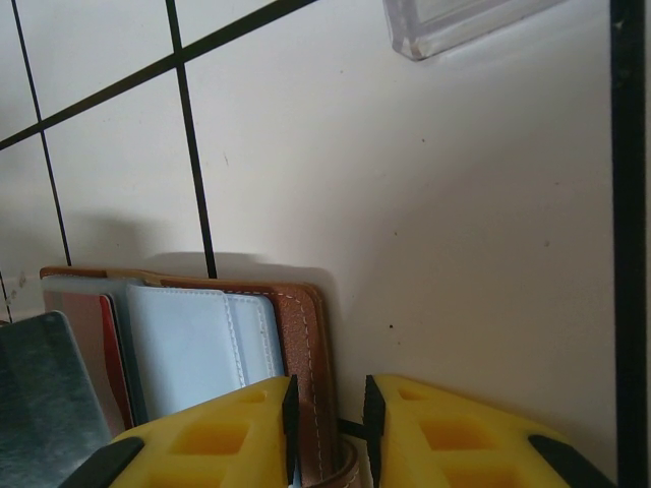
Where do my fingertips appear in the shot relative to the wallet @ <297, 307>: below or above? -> Below.
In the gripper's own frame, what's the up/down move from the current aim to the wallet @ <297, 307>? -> 0.7 inches up.
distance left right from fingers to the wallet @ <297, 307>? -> 0.3 inches to the left.
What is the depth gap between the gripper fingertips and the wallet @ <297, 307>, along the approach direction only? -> 0.4 inches.
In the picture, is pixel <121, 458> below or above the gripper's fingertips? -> Below.
